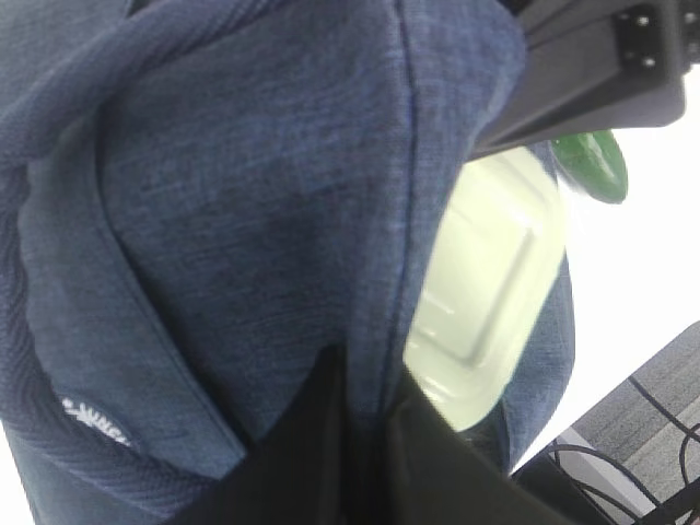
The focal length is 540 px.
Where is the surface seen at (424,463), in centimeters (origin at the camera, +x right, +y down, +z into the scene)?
(1.0, 3.0, 7.6)

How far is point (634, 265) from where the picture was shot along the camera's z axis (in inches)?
15.56

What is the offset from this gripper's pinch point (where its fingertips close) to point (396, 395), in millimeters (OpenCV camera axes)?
(6, -5, -25)

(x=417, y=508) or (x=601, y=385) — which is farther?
(x=601, y=385)

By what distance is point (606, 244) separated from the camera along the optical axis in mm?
387

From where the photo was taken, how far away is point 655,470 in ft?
4.368

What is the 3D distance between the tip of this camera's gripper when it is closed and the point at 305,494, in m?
0.054

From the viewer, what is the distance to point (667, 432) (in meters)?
1.343

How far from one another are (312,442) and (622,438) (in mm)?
1458

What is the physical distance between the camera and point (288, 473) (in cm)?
7.3

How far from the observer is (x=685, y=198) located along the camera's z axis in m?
0.409

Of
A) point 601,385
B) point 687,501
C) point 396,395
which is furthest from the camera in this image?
point 687,501

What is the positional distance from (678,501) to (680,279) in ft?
0.933

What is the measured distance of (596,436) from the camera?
4.210 feet

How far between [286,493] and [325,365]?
41mm

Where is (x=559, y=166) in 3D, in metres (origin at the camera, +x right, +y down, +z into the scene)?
(0.144, -0.054, 0.371)

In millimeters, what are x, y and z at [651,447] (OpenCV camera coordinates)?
(737, 496, 1329)

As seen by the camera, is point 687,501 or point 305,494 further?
point 687,501

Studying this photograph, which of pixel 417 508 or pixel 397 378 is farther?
pixel 397 378

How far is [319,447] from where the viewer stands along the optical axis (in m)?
0.079

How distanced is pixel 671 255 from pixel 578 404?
13.3cm

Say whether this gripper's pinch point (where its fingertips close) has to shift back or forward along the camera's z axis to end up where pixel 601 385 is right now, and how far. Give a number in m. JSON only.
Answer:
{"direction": "forward", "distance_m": 0.268}

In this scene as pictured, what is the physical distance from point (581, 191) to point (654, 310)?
108 millimetres

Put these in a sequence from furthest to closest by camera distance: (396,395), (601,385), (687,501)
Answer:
1. (687,501)
2. (601,385)
3. (396,395)

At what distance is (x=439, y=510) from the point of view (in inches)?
2.52
